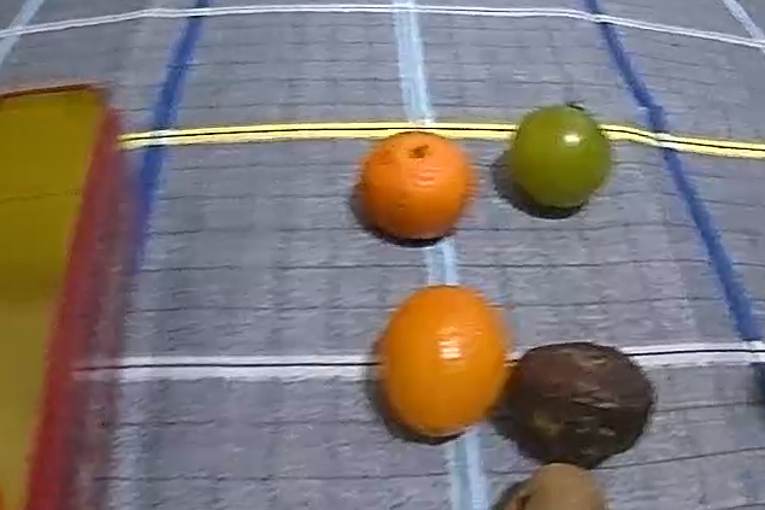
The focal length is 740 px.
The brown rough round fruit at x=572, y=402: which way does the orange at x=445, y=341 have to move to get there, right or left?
Right
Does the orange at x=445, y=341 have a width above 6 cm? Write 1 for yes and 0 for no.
0
